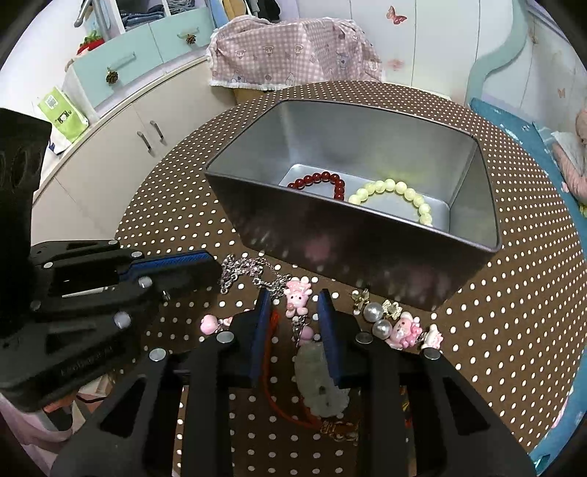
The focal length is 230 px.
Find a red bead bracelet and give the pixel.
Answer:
[323, 178]

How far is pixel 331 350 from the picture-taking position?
0.078m

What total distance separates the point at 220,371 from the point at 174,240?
148mm

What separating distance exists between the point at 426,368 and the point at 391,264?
4.9 centimetres

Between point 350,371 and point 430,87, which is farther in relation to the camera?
point 430,87

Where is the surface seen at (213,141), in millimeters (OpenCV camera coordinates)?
(-106, -130, 269)

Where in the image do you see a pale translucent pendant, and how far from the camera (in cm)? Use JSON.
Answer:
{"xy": [319, 385], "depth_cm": 9.6}

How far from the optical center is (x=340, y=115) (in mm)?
141

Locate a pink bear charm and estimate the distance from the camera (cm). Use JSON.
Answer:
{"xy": [298, 295], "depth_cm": 13.0}

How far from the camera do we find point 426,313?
115 mm

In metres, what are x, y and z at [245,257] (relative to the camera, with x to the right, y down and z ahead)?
(-0.034, 0.013, 0.158)

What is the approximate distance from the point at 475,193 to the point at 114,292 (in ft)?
0.609

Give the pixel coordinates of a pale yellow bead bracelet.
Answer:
(401, 190)

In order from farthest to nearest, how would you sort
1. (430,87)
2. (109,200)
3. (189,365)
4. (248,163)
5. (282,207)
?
(430,87), (109,200), (248,163), (282,207), (189,365)

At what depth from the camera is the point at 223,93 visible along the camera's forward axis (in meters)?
0.920

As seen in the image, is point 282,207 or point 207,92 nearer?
point 282,207

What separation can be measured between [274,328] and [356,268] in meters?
0.058

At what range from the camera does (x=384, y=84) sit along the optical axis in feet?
1.065

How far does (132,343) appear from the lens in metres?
0.063

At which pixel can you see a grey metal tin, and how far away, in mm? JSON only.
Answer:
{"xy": [367, 253], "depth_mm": 98}

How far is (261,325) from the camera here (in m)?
0.090

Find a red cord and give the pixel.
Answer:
(266, 368)

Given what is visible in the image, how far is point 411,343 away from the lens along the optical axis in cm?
10.1
